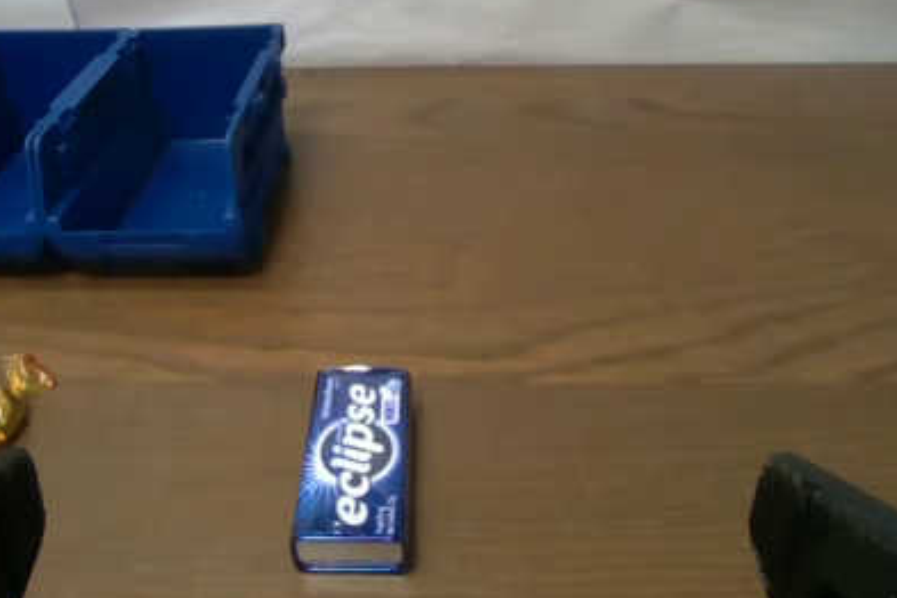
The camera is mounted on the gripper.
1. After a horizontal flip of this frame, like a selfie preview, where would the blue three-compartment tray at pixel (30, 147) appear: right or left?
right
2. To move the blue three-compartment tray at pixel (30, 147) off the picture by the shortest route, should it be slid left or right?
left
